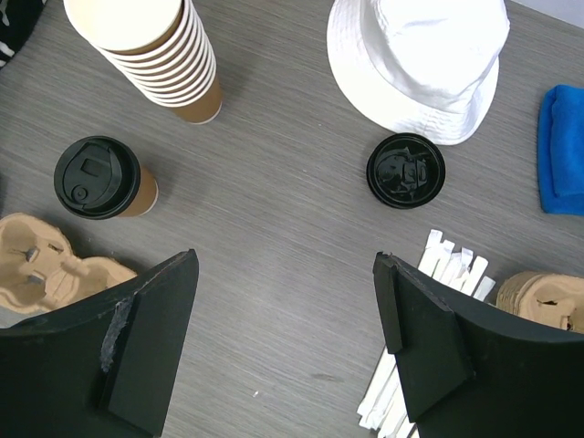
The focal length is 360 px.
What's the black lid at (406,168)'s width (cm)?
roughly 9.0 cm

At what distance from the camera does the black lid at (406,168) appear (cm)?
roughly 43.4 cm

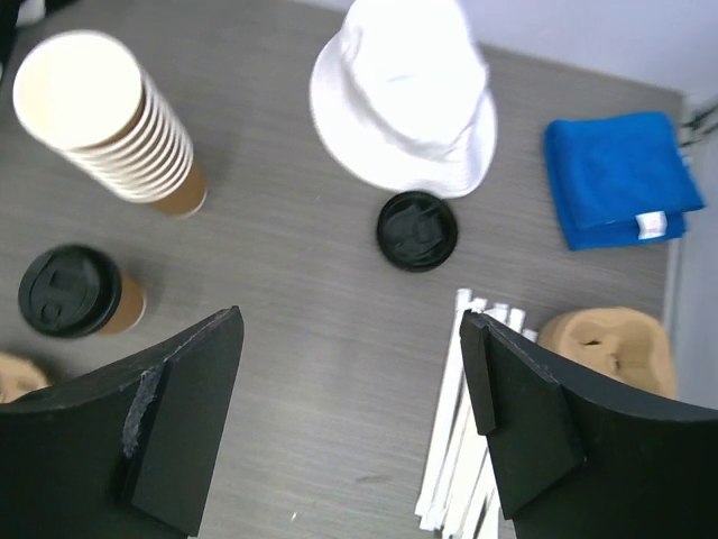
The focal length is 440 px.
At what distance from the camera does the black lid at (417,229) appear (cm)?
roughly 49.4 cm

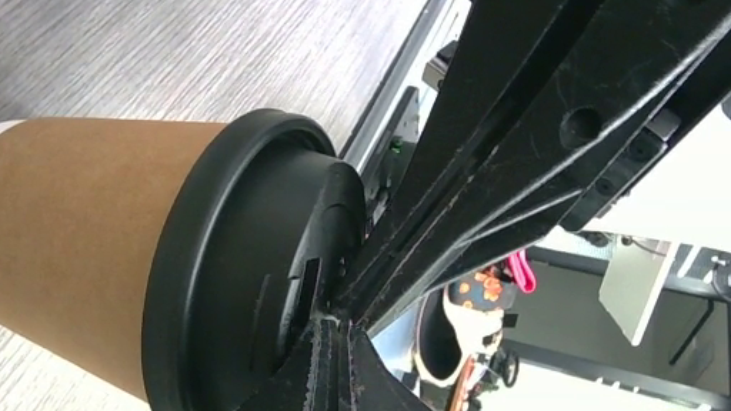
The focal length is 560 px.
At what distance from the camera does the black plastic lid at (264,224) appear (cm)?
roughly 11.9 cm

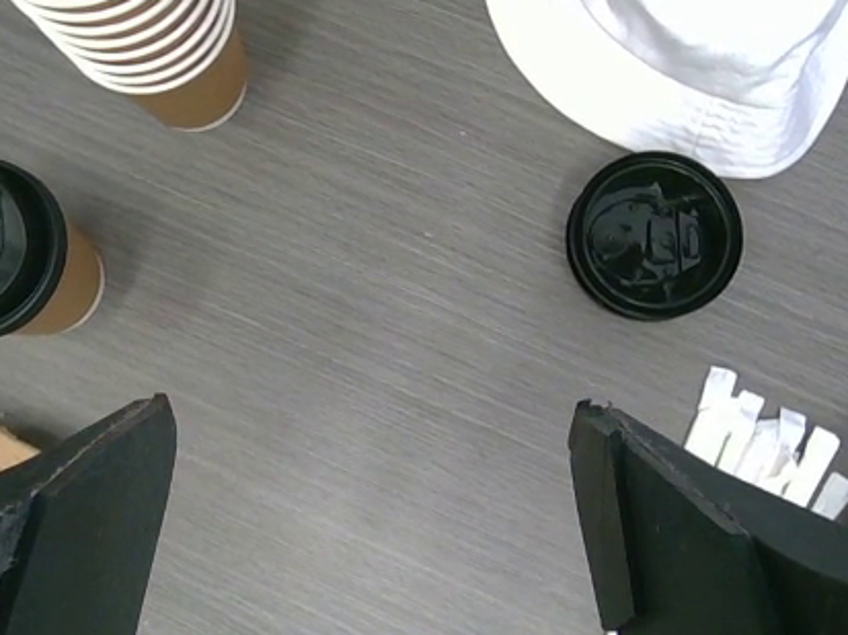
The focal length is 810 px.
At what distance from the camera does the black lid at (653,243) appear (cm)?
roughly 43.9 cm

